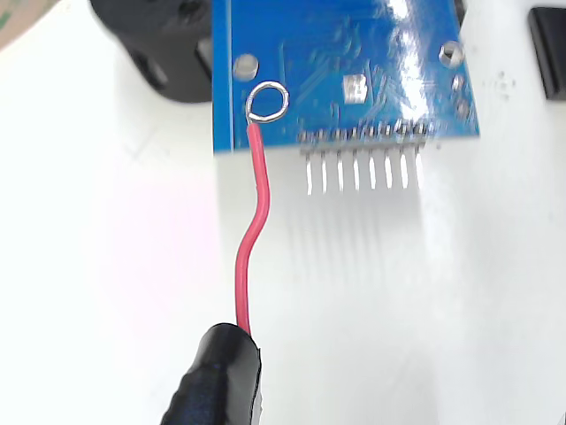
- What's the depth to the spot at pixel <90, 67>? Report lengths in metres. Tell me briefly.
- Approximately 0.290 m.
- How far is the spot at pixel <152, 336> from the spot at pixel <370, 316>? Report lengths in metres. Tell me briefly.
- approx 0.096 m
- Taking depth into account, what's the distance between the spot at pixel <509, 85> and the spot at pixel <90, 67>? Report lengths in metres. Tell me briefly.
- It's about 0.211 m.
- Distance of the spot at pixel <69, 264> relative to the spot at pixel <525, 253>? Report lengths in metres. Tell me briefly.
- It's about 0.211 m.
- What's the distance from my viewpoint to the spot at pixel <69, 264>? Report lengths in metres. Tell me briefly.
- I'd say 0.270 m.
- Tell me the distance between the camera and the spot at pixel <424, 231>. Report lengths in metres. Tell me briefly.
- The depth is 0.262 m.
